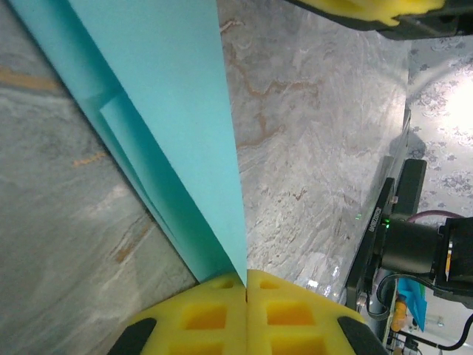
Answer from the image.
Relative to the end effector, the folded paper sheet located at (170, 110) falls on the left.
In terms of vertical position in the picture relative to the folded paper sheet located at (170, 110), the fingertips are further down.
